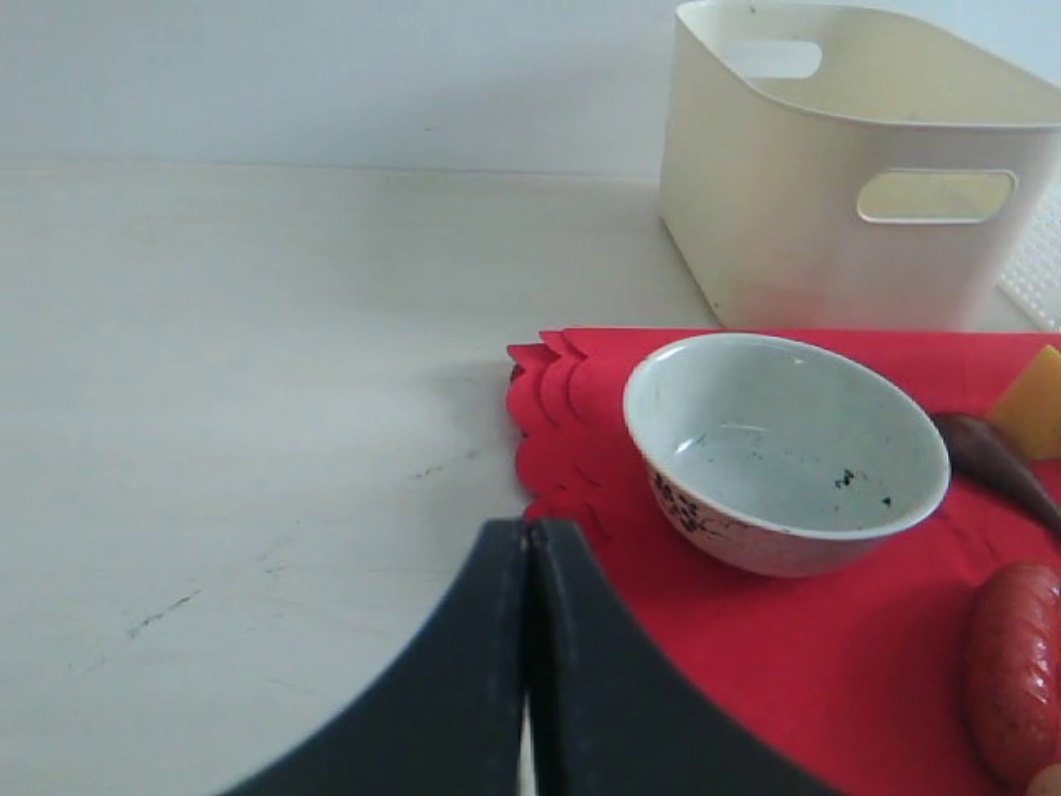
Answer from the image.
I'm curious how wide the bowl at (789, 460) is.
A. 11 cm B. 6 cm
A. 11 cm
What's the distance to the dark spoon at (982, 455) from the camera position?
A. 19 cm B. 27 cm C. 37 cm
C. 37 cm
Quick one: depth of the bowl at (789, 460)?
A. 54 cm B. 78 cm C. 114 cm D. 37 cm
D. 37 cm
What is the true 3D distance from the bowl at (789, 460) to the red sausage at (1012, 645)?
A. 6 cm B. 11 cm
B. 11 cm
